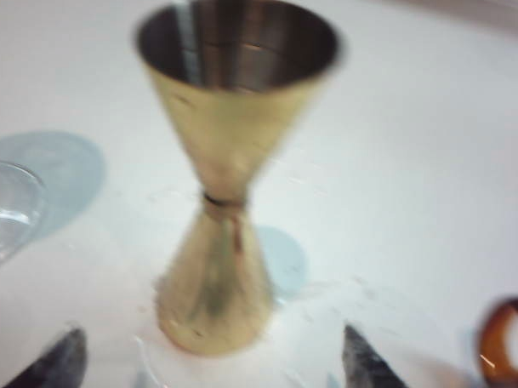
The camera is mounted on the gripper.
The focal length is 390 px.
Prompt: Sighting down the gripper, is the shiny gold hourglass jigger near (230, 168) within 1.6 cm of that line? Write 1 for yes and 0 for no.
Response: 0

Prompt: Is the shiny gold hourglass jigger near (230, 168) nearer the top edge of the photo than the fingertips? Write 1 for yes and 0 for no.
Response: 1

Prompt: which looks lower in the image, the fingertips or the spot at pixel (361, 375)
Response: the spot at pixel (361, 375)

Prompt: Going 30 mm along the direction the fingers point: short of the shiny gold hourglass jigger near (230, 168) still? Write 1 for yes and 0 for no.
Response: 0

